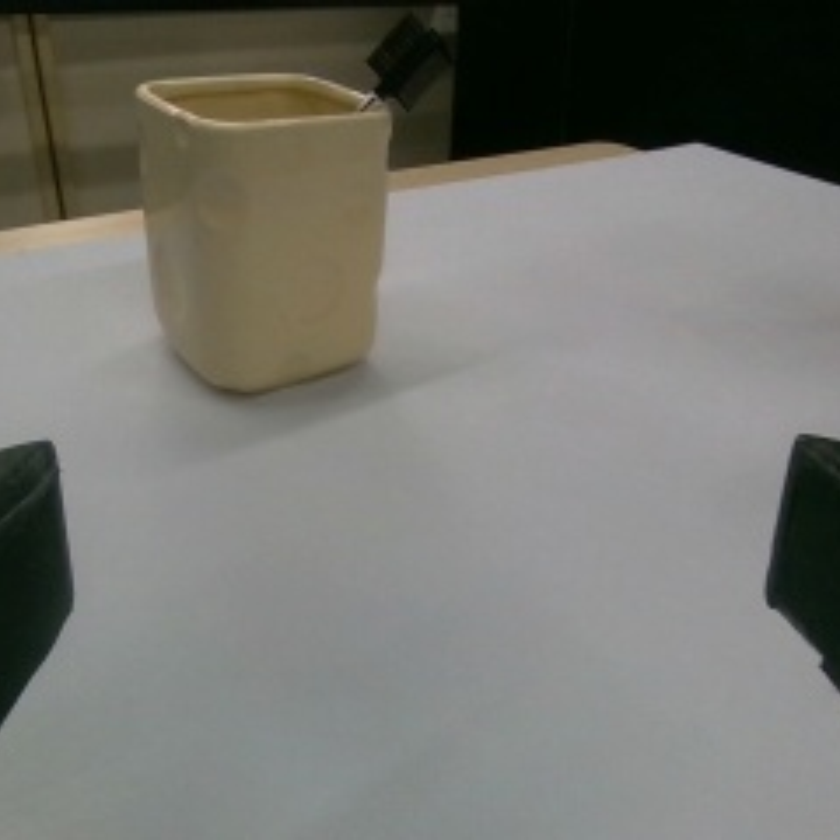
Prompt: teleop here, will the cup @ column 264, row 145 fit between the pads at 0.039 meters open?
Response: No

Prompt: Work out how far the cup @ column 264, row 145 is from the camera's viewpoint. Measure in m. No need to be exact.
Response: 0.25 meters

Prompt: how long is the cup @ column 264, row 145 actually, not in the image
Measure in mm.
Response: 133 millimeters

